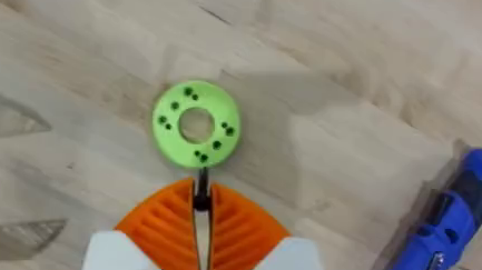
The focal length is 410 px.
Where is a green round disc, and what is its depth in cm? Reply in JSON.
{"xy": [196, 93], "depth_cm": 40.1}
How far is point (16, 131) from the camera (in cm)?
43.0
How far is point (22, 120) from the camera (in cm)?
42.7
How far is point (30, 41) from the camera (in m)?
0.41
